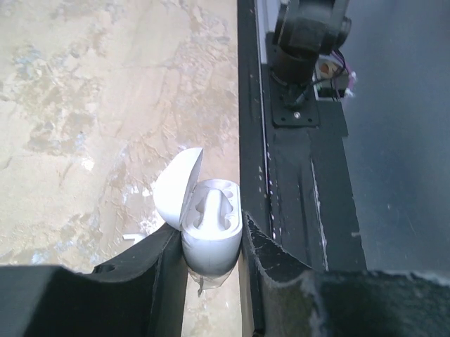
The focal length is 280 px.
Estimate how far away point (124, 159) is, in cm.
37.5
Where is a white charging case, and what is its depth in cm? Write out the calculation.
Location: (204, 208)
Opposite edges: (175, 158), (235, 264)
Apparent span = √((235 − 175)² + (264 − 158)²) = 122 px
Actual span ≈ 5.0 cm
Distance from the camera = focal length × actual span ÷ apparent span = 280 × 5.0 ÷ 122 = 11.5 cm
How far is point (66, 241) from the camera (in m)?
0.33
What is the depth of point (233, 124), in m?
0.41
